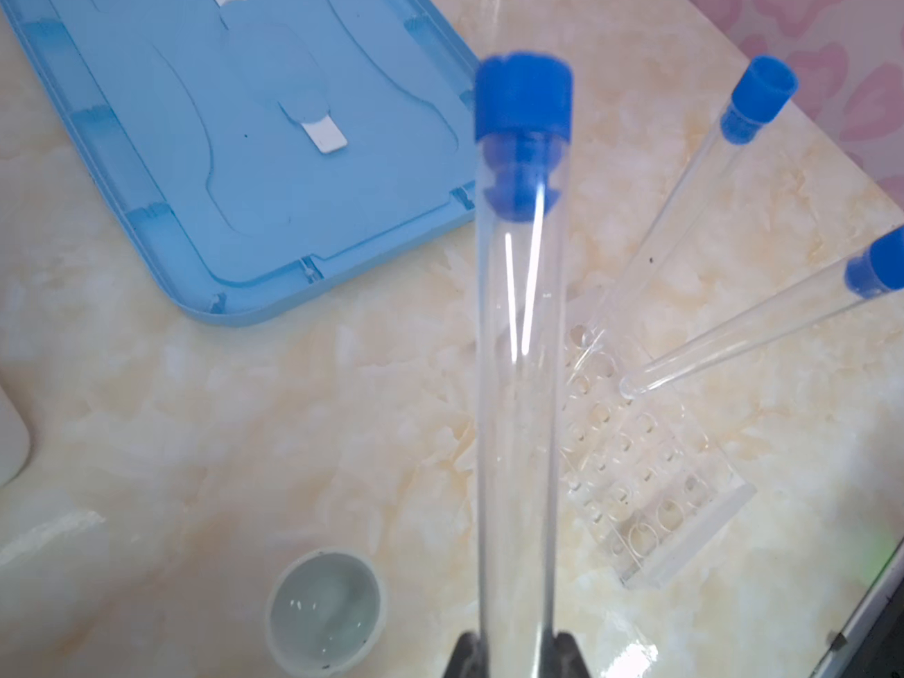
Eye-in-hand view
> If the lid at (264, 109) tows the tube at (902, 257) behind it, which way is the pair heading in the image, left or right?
left
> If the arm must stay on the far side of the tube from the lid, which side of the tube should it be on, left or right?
right
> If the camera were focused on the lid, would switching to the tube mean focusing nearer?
yes
